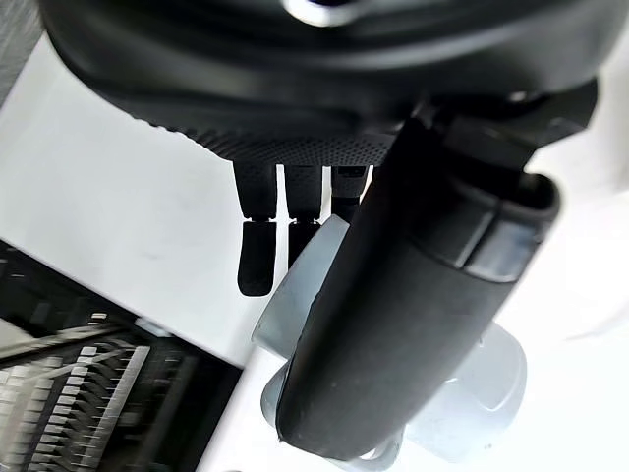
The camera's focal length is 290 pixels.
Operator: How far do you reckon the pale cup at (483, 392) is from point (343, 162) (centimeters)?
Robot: 12.9 centimeters
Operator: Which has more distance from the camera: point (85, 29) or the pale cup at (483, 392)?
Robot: the pale cup at (483, 392)
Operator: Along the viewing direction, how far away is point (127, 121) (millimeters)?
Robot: 591 millimeters
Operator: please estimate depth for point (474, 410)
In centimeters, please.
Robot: 13.9 centimeters
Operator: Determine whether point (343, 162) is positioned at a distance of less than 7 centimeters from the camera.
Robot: no
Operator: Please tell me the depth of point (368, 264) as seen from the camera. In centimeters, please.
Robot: 4.8 centimeters
